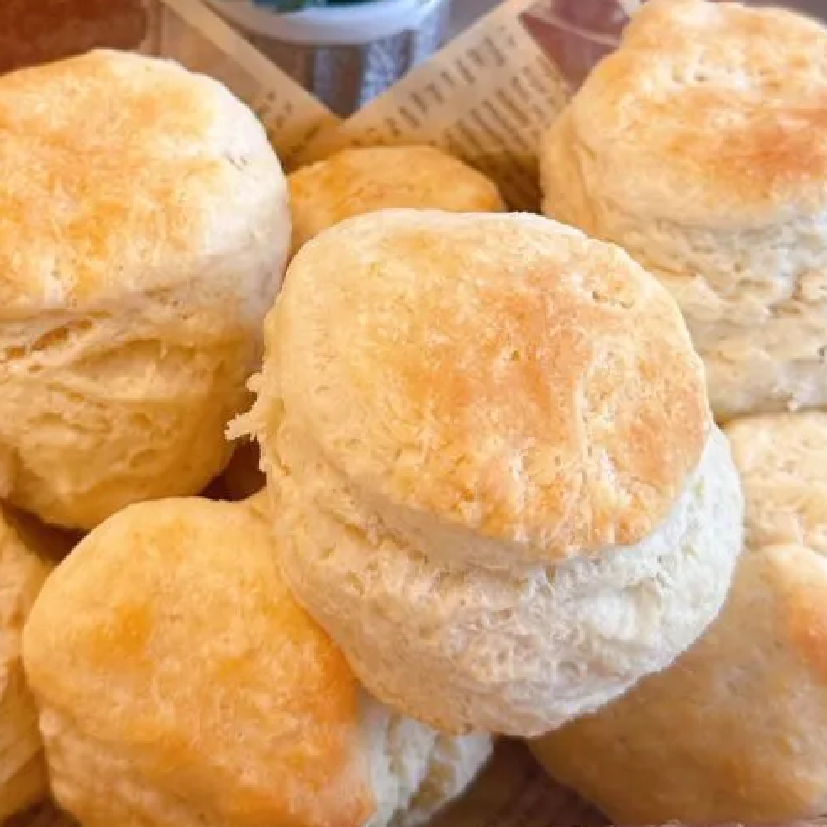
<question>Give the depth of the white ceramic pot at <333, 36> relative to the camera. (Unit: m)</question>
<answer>0.409 metres.</answer>
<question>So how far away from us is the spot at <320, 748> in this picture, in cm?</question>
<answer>31.8 centimetres.</answer>
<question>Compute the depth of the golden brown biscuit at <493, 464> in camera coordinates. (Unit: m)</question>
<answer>0.300 metres.</answer>
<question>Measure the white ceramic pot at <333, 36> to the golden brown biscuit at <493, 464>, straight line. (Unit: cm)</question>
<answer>13.8 centimetres.</answer>
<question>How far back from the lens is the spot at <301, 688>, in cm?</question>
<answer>32.0 centimetres.</answer>
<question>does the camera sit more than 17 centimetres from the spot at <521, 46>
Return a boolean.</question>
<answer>True</answer>
